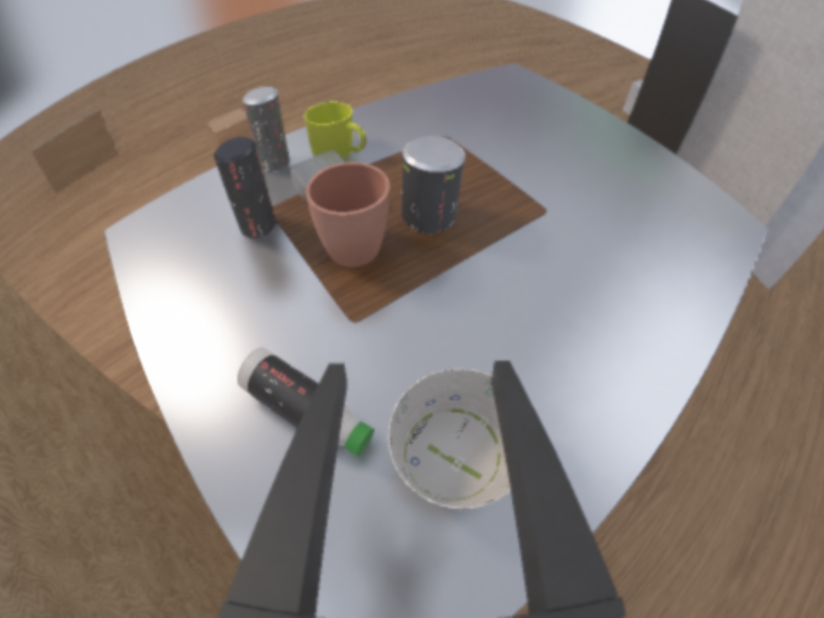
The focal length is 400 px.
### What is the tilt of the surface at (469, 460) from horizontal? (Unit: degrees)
~0°

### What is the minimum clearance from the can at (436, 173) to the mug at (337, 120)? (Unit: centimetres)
~12.4 centimetres

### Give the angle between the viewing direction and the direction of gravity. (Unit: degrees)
~34°

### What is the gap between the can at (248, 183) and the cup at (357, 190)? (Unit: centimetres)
~7.2 centimetres

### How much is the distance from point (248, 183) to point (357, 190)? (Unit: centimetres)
~13.5 centimetres

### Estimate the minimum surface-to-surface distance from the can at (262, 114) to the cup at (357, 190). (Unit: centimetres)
~16.9 centimetres

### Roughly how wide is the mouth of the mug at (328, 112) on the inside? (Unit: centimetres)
~7.3 centimetres

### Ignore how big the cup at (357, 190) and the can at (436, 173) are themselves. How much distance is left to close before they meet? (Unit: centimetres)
~3.1 centimetres

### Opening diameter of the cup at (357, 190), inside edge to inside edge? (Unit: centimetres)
~8.5 centimetres

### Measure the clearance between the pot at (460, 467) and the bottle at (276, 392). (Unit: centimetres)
~2.2 centimetres

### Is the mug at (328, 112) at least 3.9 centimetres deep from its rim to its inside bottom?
yes

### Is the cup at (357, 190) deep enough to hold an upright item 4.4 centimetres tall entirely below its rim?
yes

